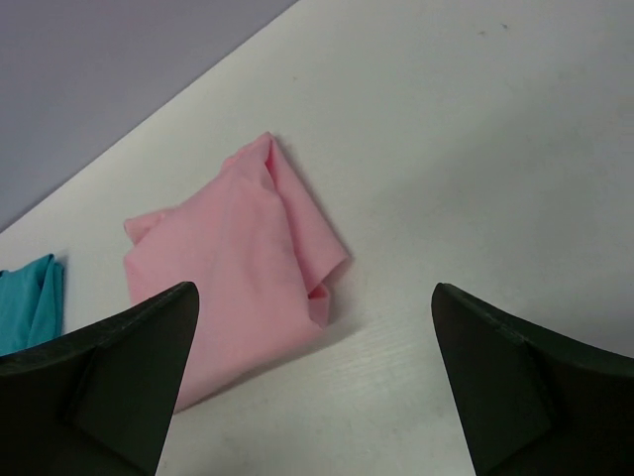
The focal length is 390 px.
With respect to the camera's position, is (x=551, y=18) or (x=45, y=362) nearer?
(x=45, y=362)

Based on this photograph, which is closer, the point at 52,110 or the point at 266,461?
the point at 266,461

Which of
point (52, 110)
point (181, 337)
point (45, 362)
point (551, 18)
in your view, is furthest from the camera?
point (52, 110)

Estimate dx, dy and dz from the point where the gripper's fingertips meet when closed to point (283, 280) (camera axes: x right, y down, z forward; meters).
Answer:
(-0.021, 0.015, 0.155)

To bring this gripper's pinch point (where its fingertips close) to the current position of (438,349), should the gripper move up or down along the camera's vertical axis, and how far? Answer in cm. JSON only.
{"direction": "down", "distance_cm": 6.2}

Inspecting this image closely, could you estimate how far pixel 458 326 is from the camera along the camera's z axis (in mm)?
120

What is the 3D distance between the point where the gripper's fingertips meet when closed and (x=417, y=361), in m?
0.173

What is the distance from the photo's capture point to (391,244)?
314 mm

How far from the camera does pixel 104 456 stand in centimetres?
8.6

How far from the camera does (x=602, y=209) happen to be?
0.249 m

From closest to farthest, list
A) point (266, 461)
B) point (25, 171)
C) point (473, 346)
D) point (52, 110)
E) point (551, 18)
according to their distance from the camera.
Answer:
point (473, 346) < point (551, 18) < point (266, 461) < point (52, 110) < point (25, 171)

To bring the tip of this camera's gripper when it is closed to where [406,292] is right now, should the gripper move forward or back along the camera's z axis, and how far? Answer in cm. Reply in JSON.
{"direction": "forward", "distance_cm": 15.1}

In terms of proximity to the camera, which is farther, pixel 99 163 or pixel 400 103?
pixel 99 163

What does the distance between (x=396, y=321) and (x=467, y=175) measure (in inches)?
4.89

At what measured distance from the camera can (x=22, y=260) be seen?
0.601m

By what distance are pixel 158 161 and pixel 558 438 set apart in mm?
495

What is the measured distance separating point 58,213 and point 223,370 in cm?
42.5

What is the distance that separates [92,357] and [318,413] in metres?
0.265

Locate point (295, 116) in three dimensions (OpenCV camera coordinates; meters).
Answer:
(-0.019, -0.120, 0.390)

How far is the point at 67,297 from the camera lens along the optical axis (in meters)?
0.518

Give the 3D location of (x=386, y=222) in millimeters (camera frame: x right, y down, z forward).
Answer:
(59, -11, 320)

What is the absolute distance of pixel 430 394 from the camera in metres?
0.276

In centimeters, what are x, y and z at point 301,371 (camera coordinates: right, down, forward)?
(-1.1, 11.3, 32.8)

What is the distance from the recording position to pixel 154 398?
0.111 metres

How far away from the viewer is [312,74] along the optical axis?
15.41 inches

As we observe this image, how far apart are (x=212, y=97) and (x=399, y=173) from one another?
259 mm

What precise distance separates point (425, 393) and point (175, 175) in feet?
1.173
